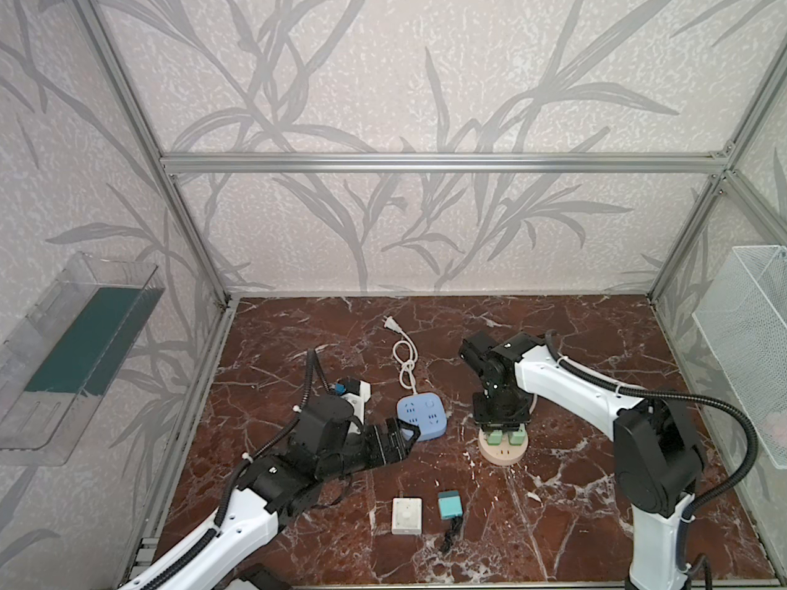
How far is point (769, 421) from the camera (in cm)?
76.8
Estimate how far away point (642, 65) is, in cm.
85.1
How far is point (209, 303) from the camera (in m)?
1.24
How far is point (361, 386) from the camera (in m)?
0.74
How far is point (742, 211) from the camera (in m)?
0.92
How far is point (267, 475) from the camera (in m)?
0.56
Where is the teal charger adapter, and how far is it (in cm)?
(449, 501), 86.9 cm
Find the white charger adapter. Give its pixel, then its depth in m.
(407, 514), 0.840 m
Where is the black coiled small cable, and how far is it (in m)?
(457, 524), 0.841 m
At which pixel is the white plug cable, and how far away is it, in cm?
(404, 352), 111.3 cm
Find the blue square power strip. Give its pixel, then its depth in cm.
(427, 411), 97.8 cm
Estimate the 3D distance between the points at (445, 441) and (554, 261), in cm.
57.5
